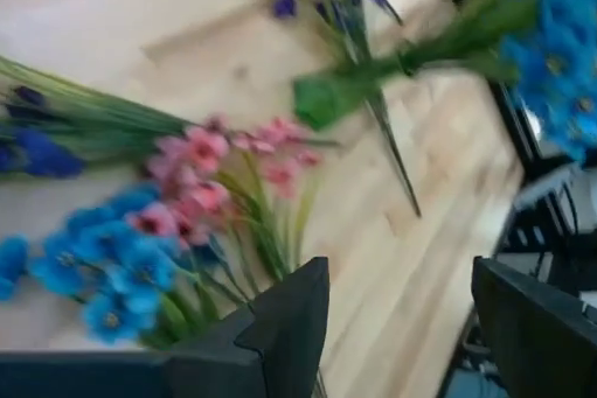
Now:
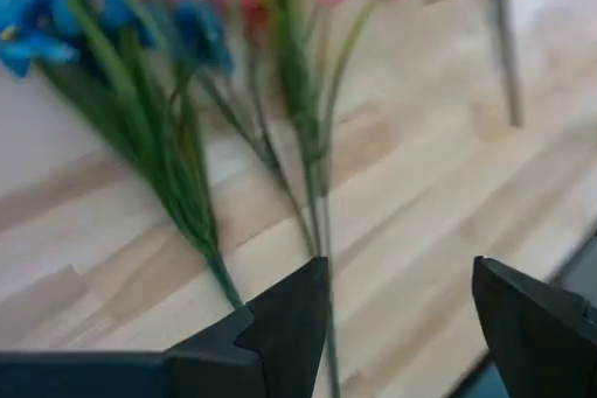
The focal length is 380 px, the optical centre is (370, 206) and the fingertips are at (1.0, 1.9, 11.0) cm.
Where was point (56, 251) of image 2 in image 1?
out of view
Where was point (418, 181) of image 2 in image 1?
[364, 284]
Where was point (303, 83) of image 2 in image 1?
[278, 254]
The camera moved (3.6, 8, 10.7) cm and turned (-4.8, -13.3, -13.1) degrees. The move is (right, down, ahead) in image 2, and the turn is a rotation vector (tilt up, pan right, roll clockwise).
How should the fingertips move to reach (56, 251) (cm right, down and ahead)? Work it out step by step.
In image 1: out of view, so can't triangulate
Depth ≈ 18.7 cm
Right of the camera ≈ -15.7 cm
Down from the camera ≈ 2.2 cm
From the fingertips = (right, down, depth) - fingertips = (-15.7, 2.2, 18.7) - (1.0, 1.9, 11.0) = (-16.7, 0.3, 7.7) cm
Between the fingers? no
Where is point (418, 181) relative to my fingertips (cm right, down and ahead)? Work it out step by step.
In image 1: (364, 284)
Lens distortion: small
Without the rotation = (364, 284) rotated by (4.8, 13.3, 13.1) degrees = (438, 259)
Shift in y = 259 - 181 = 78 px
Pixels from centre = 259 - 206 = 53 px
Depth = (focal length · move down - pixels from centre · move ahead) / shift = (380 · 8 - 53 · 10.7) / 78 = (3040 - 567.1) / 78 = 2472.9 / 78 = 31.7 cm
Right of the camera = (x - centre x) · depth / focal length = (418 - 370) · 31.7 / 380 = 4.0 cm
Down from the camera = (y - centre y) · depth / focal length = (181 - 206) · 31.7 / 380 = -2.1 cm
From the fingertips = (right, down, depth) - fingertips = (4.0, -2.1, 31.7) - (1.0, 1.9, 11.0) = (3.0, -4.0, 20.7) cm
Between the fingers? no
